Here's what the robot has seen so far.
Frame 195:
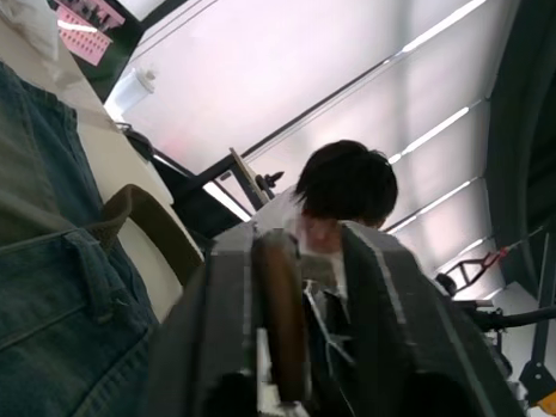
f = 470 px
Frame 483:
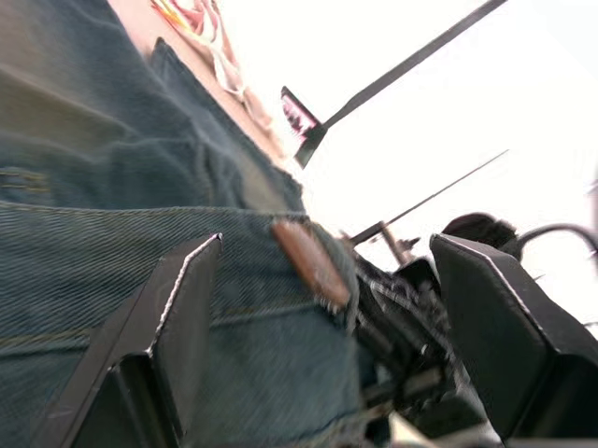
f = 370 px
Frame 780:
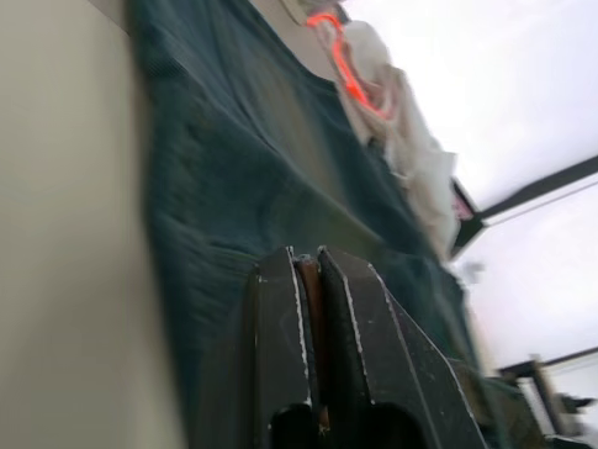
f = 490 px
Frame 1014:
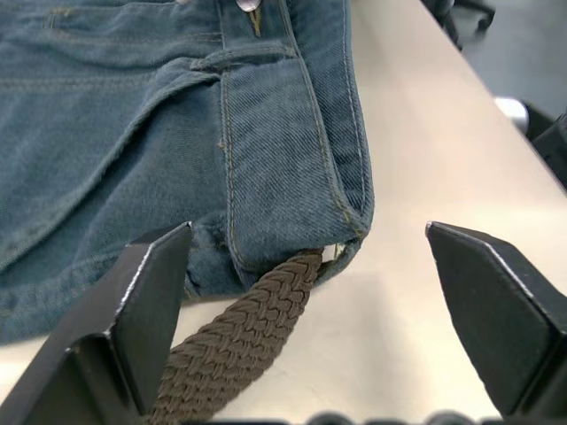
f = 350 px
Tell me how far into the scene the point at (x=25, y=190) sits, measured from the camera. 15.0 centimetres
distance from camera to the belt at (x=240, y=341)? 9.9 centimetres
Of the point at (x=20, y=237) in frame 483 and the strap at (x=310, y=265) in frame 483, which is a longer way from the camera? The strap at (x=310, y=265) in frame 483
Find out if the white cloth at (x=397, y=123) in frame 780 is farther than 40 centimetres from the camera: Yes
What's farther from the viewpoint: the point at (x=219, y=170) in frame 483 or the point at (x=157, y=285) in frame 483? The point at (x=219, y=170) in frame 483
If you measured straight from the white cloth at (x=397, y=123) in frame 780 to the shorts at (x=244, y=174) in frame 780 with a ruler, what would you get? 45.6 centimetres
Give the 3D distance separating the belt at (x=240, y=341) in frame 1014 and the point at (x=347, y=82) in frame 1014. 11.3 centimetres
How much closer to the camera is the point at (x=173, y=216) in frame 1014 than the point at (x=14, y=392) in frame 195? 4.1 centimetres
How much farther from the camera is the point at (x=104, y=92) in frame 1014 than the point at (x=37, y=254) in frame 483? 8.1 centimetres
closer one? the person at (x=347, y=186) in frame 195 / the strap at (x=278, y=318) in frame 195 The strap
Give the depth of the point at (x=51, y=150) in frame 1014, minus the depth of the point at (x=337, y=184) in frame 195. -83.3 centimetres
